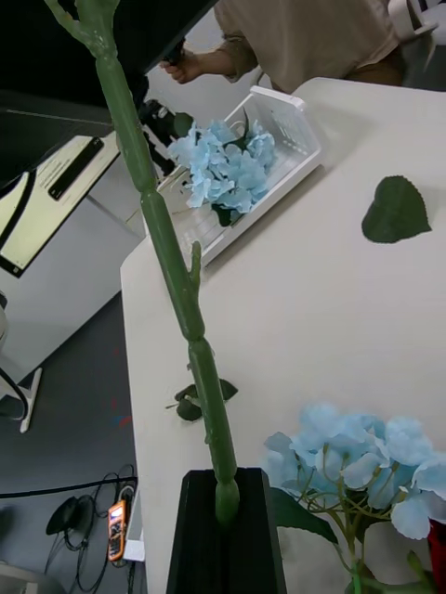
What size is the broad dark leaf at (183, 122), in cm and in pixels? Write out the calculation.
True size ≈ 4.9 cm
Edge pixels: (183, 112), (183, 136)
Size in pixels = 136 − 112 = 24 px
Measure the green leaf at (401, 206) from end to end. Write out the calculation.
True size ≈ 8.2 cm
Edge pixels: (364, 218), (422, 200)
Size in pixels = √((422 − 364)² + (218 − 200)²) = 61 px
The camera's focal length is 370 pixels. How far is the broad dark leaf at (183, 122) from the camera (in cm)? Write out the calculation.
Depth = focal length × true size / size in pixels = 370 × 4.9 / 24 = 75.5 cm
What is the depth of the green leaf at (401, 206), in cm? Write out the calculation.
Depth = focal length × true size / size in pixels = 370 × 8.2 / 61 = 49.7 cm
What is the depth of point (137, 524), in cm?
140.2
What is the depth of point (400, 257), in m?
0.453
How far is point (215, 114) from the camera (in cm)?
231.3
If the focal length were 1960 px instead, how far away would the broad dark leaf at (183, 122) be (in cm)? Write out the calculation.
Depth = focal length × true size / size in pixels = 1960 × 4.9 / 24 = 400.2 cm
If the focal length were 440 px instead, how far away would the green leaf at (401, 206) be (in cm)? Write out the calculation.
Depth = focal length × true size / size in pixels = 440 × 8.2 / 61 = 59.1 cm
